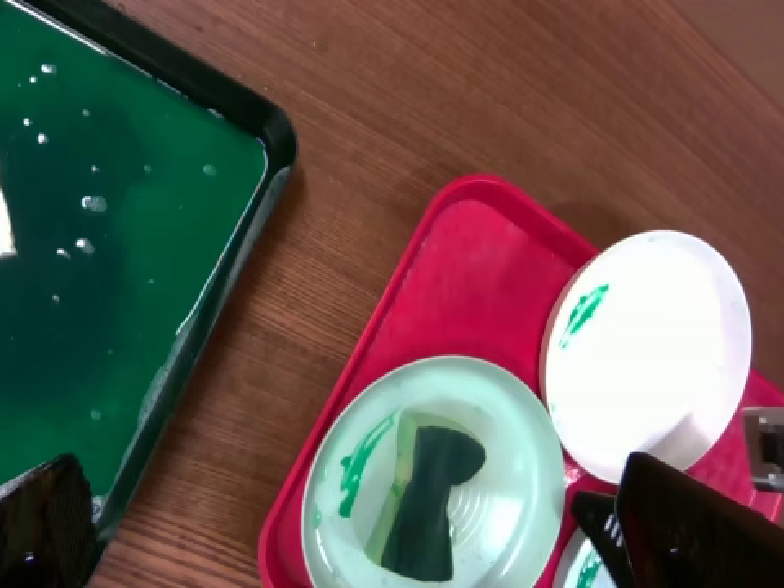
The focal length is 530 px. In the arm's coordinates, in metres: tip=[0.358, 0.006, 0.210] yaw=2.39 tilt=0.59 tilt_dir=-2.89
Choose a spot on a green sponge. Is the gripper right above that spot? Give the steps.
Green sponge: at (440, 449)
Where the gripper would land: (224, 363)
Error right in the image ~ 0.126 m
Error up in the image ~ -0.052 m
Image right, in the arm's axes = (cos(yaw), sin(yaw)) = (cos(2.39), sin(2.39)) = (-0.731, 0.683)
Image up, in the arm's axes = (-sin(yaw), cos(yaw)) = (-0.683, -0.731)
Move = error right * image right + error up * image up = 0.126 * (-0.731, 0.683) + (-0.052) * (-0.683, -0.731) = (-0.057, 0.124) m
Goal = tip + move = (0.358, 0.006) + (-0.057, 0.124) = (0.301, 0.130) m
Length of the move = sqrt((-0.057)**2 + 0.124**2) = 0.136 m
Lined up (within 0.02 m)? 0.136 >= 0.02, so no
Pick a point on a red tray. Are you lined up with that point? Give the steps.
Red tray: at (494, 258)
Where the gripper would land: (224, 363)
Error right in the image ~ 0.178 m
Error up in the image ~ 0.067 m
Image right, in the arm's axes = (cos(yaw), sin(yaw)) = (cos(2.39), sin(2.39)) = (-0.731, 0.683)
Image up, in the arm's axes = (-sin(yaw), cos(yaw)) = (-0.683, -0.731)
Move = error right * image right + error up * image up = 0.178 * (-0.731, 0.683) + 0.067 * (-0.683, -0.731) = (-0.176, 0.073) m
Goal = tip + move = (0.358, 0.006) + (-0.176, 0.073) = (0.182, 0.079) m
Length of the move = sqrt((-0.176)**2 + 0.073**2) = 0.191 m
Lined up (within 0.02 m)? 0.191 >= 0.02, so no
